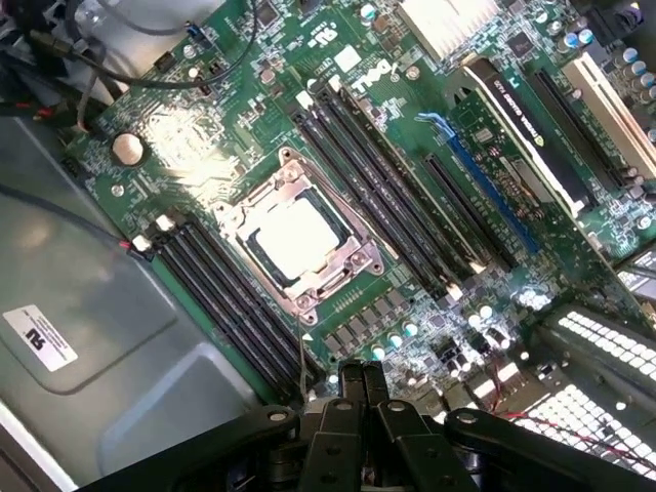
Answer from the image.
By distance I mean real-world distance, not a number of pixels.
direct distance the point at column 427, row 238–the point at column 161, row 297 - 7 inches
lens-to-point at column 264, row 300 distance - 11 inches
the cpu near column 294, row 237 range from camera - 10 inches
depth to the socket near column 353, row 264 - 10 inches
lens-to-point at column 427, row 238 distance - 10 inches
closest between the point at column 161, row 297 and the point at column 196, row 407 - the point at column 196, row 407
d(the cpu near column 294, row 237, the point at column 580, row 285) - 7 inches
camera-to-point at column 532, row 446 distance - 3 inches
